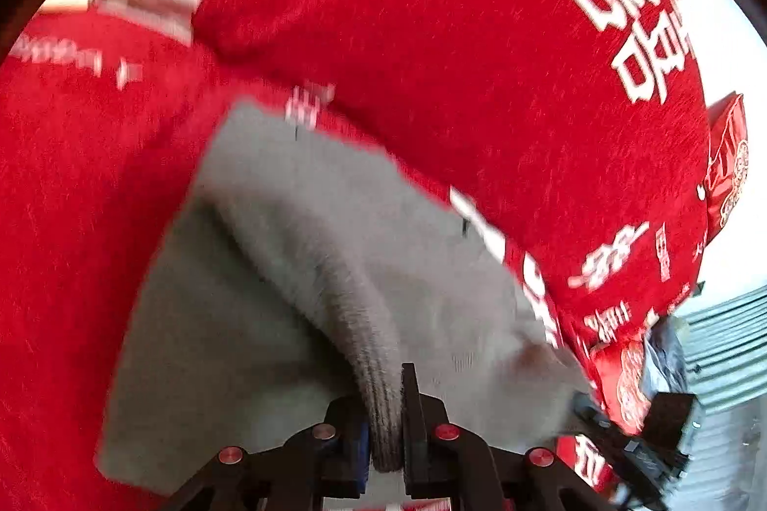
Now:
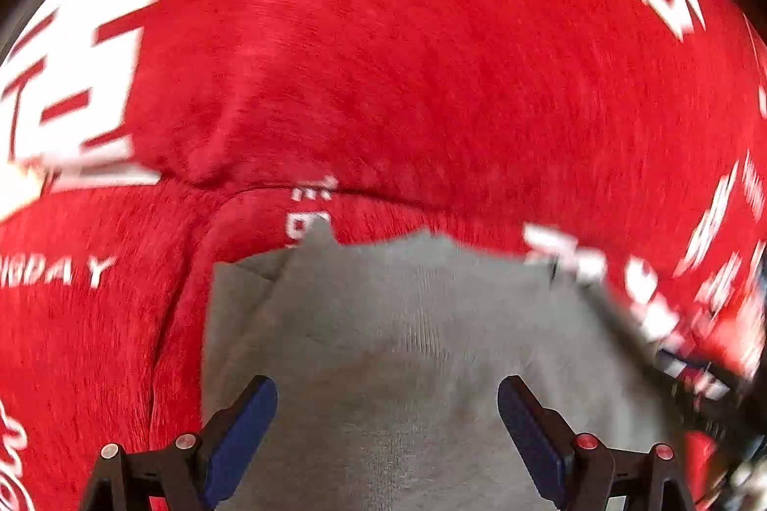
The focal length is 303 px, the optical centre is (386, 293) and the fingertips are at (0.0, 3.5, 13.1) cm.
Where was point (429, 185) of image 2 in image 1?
[397, 125]
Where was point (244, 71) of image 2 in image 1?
out of view
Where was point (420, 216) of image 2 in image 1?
[379, 146]
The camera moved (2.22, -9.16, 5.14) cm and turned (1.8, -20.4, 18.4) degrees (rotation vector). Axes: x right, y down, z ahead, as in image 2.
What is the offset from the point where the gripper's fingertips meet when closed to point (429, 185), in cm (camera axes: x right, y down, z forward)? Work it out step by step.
Same point in image 1: (397, 125)
Lens distortion: too large to triangulate
Depth ≈ 20.5 cm
Right of the camera ≈ 3.1 cm
Down from the camera ≈ -7.7 cm
From the fingertips = (right, down, depth) − fingertips = (3.1, -7.7, 20.5) − (0.0, 3.5, 13.1) = (3.1, -11.2, 7.4) cm
Between the fingers? no
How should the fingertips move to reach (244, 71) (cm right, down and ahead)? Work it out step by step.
Same point in image 1: out of view, so can't triangulate
Depth ≈ 13.4 cm
Right of the camera ≈ -8.7 cm
Down from the camera ≈ -13.7 cm
From the fingertips = (right, down, depth) − fingertips = (-8.7, -13.7, 13.4) − (0.0, 3.5, 13.1) = (-8.7, -17.2, 0.3) cm
Between the fingers? no
